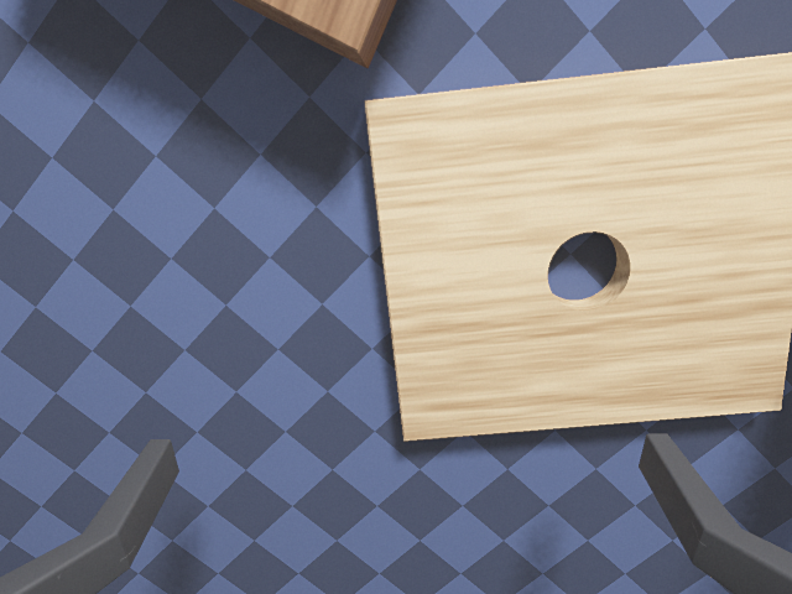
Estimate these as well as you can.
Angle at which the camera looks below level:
72°
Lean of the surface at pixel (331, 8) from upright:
90°
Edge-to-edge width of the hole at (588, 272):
2.2cm
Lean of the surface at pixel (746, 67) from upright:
90°
